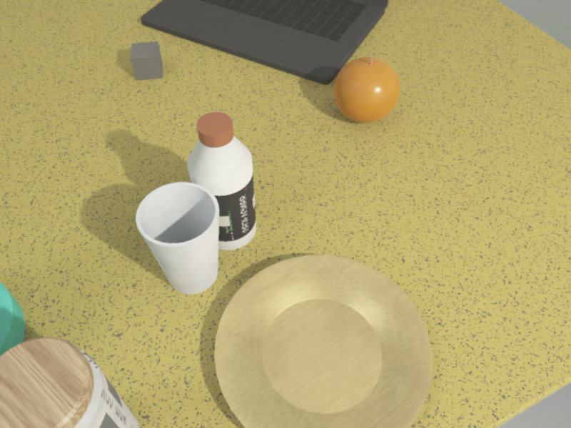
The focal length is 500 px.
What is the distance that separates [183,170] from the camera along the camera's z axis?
22.85 inches

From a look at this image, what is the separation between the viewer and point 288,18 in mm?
760

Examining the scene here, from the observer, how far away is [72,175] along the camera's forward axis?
575 mm

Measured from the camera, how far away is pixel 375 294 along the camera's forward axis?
1.533 ft

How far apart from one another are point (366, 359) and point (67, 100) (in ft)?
1.634

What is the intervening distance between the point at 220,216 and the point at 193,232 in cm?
3.5

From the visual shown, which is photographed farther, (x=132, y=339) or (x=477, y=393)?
(x=132, y=339)

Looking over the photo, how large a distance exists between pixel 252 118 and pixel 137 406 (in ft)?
1.204

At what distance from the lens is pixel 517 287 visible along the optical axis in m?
0.487

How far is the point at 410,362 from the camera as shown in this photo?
42.6 centimetres

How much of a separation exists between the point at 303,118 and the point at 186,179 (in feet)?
0.560

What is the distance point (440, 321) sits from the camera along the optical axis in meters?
0.465

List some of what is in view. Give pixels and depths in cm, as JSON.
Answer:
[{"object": "plate", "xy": [322, 348], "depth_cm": 44.3}, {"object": "bottle", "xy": [225, 177], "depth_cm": 43.3}, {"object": "block", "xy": [146, 60], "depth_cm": 66.3}, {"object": "cup", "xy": [183, 223], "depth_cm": 47.5}]

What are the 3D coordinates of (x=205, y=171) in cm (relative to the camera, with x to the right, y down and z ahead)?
(-6.9, -3.6, 43.2)

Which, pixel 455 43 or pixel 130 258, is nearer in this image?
pixel 130 258

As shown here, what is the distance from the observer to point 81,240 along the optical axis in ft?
1.703

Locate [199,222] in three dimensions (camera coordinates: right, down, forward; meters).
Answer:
(-0.080, 0.008, 0.472)

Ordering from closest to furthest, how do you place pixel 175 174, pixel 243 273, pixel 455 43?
pixel 243 273 < pixel 175 174 < pixel 455 43
